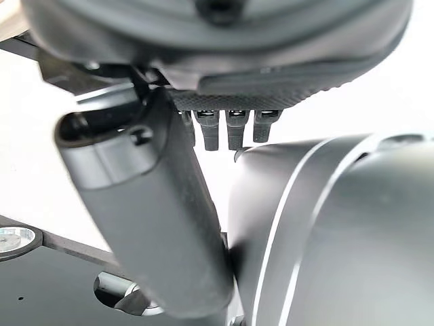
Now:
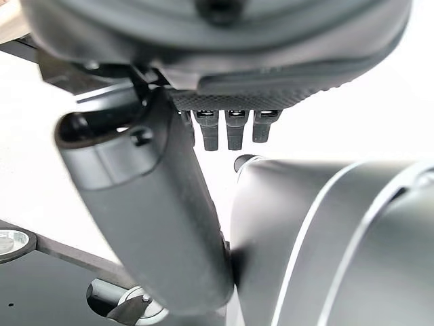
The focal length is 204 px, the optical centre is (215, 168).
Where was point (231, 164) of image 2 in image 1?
[231, 160]
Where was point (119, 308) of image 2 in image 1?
[126, 299]
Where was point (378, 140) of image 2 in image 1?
[377, 131]
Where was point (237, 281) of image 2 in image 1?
[234, 269]
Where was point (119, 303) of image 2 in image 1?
[126, 295]
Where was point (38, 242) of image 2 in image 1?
[44, 238]
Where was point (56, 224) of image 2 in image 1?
[61, 220]
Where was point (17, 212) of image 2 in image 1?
[23, 210]
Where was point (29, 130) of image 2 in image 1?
[30, 129]
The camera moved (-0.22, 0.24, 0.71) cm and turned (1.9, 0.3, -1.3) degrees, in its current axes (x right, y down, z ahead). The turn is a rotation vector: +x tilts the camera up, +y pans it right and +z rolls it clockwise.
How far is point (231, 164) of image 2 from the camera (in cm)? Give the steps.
In image 1: (231, 160)
Lens distortion: small
With the camera's turn undone = (231, 160) rotated by (-1.9, -0.3, 1.3) degrees = (230, 167)
Disparity in y = 167 - 164 = 3 px, too small to triangulate
Depth by eye ≈ 54.0 cm
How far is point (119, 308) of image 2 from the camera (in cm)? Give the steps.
In image 1: (126, 299)
Lens distortion: small
With the camera's turn undone = (126, 299) rotated by (-1.9, -0.3, 1.3) degrees = (120, 307)
Disparity in x = 120 - 119 = 1 px, too small to triangulate
Depth by eye ≈ 51.0 cm
